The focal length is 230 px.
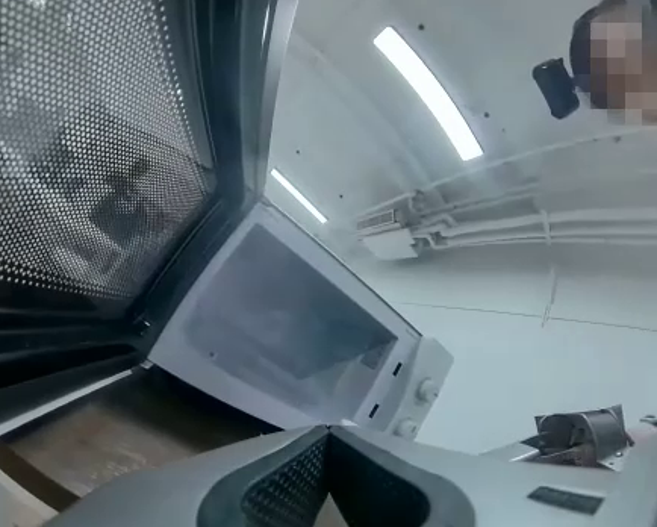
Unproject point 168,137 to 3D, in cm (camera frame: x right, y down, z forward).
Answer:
(-7.9, -6.7, 10.0)

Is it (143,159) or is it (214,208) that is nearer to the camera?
(143,159)

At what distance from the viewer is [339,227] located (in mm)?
4421

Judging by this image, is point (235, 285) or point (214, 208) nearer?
point (214, 208)

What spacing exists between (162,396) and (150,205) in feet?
0.646

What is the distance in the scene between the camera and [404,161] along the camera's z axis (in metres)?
2.852

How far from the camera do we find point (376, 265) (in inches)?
168.57

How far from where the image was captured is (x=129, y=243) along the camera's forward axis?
12.2 cm

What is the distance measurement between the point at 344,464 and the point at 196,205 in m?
0.204

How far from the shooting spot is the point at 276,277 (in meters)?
0.289

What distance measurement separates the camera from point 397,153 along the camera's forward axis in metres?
2.832

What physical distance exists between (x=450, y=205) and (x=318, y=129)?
2104 millimetres

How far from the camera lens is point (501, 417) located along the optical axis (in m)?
1.236

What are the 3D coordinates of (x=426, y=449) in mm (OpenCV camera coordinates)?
(36, 66, 62)

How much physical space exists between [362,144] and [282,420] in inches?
132.33

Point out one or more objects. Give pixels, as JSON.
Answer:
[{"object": "door mesh", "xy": [31, 150]}]

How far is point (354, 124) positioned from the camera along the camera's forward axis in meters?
2.851
